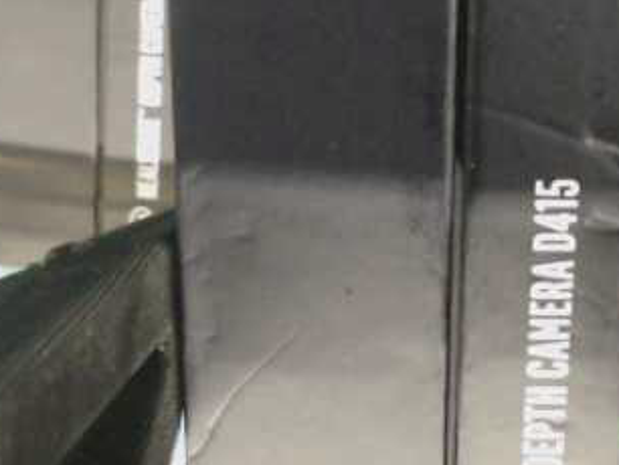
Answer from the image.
**Question:** depth of the surface at (142, 288)
I need it in cm.
**Answer:** 12.4 cm

**Question:** Please determine how far apart the box at pixel (425, 176) and the surface at (587, 356) are. I need it in cm.
**Answer:** 2.6 cm

**Question:** Please tell me the depth of the box at pixel (425, 176) as seen from the camera. I need it in cm.
**Answer:** 13.0 cm

**Question:** What's the camera depth reading for the surface at (296, 292)? I need it in cm.
**Answer:** 13.4 cm

**Question:** what is distance of the surface at (480, 120) to the camera
I need it in cm.
**Answer:** 12.8 cm

